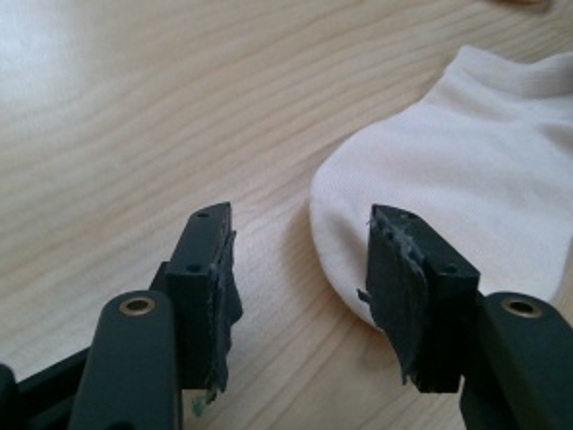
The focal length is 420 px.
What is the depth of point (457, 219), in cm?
14.3
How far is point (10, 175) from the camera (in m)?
0.125
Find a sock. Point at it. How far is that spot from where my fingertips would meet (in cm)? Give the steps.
Where the fingertips would meet: at (295, 260), depth ≈ 11.4 cm
Sock: at (502, 157), depth ≈ 16.7 cm
Ahead = object depth − fingertip depth = 16.7 − 11.4 = 5.3 cm
Right of the fingertips ≈ 8.7 cm
Down from the fingertips ≈ -3.7 cm
Distance = √(ahead² + right² + down²) = √(5.3² + 8.7² + (-3.7)²) = 10.8 cm
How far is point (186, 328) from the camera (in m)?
0.076
